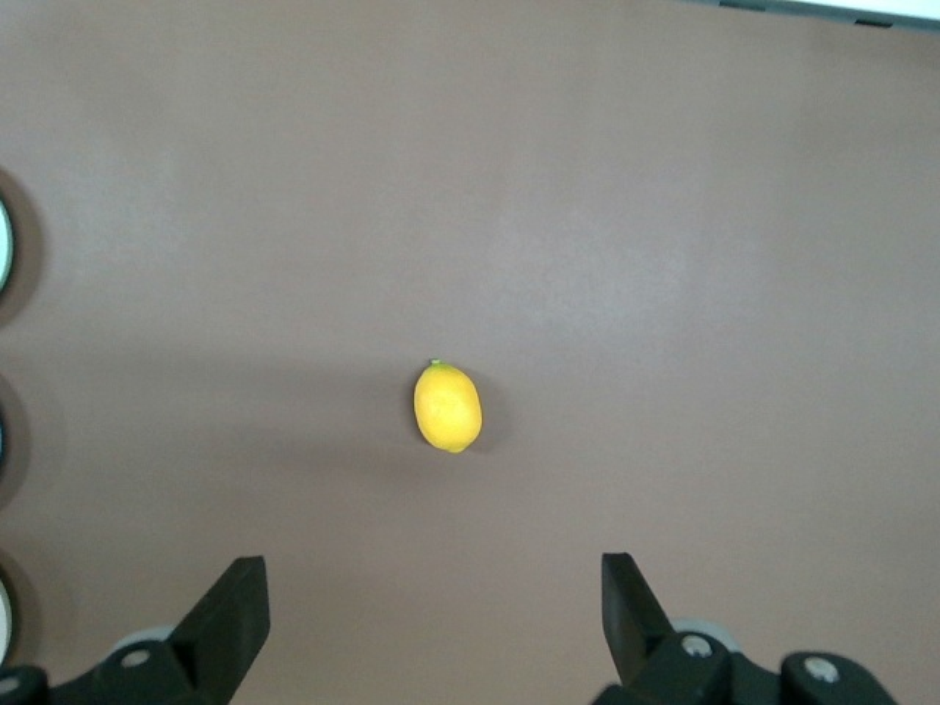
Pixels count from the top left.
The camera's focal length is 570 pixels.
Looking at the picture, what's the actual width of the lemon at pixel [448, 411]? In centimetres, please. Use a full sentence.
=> The lemon at pixel [448, 411] is roughly 6.3 centimetres across.
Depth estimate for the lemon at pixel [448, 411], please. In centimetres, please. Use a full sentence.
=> Relative to the camera, the lemon at pixel [448, 411] sits at a depth of 54.2 centimetres.
